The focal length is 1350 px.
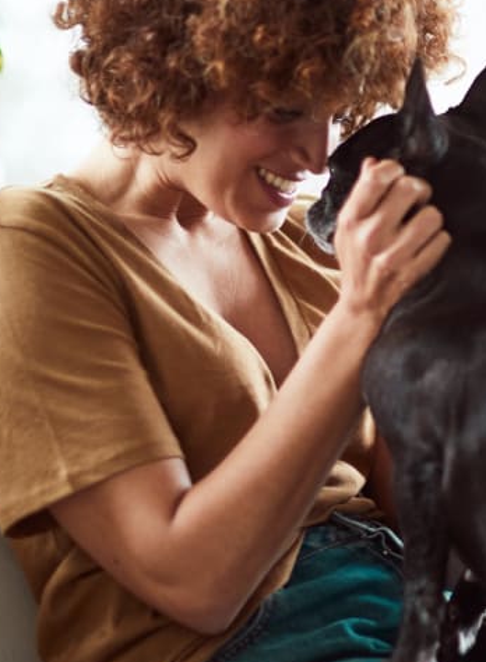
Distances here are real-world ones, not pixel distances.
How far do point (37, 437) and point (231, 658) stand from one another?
0.89 feet

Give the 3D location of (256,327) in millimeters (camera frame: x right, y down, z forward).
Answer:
(14, -4, 1465)

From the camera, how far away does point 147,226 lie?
142cm

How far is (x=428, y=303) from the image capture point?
1.12 metres

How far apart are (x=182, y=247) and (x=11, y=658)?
1.50ft

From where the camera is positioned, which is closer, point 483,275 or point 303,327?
point 483,275

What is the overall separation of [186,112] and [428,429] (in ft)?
1.44

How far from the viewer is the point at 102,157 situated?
1446mm

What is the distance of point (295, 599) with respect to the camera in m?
1.29

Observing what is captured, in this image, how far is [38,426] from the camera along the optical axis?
119cm

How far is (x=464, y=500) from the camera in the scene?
1061 millimetres

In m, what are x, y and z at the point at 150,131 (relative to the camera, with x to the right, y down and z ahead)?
(-0.09, -0.20, 1.34)

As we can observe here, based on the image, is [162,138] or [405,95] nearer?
[405,95]

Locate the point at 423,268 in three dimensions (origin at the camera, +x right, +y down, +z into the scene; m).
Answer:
(0.15, -0.05, 1.12)

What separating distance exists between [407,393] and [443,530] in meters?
0.11

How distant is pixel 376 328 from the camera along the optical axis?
114 centimetres

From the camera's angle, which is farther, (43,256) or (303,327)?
(303,327)

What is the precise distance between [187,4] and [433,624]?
624mm

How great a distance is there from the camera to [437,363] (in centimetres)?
108

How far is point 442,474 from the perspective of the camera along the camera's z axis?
1.07 m

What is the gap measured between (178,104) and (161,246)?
0.17 meters
